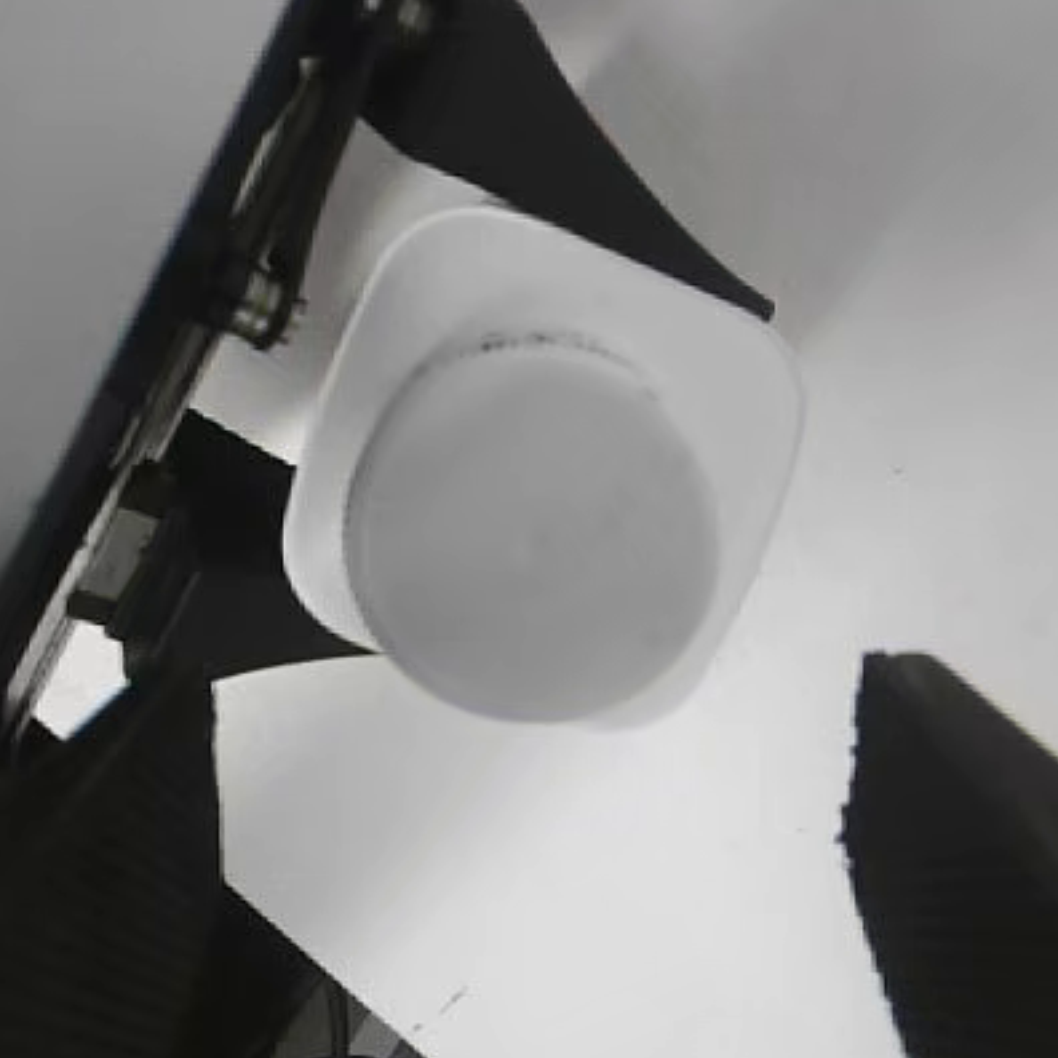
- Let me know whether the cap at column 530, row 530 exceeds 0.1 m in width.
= no
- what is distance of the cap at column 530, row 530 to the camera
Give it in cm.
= 14
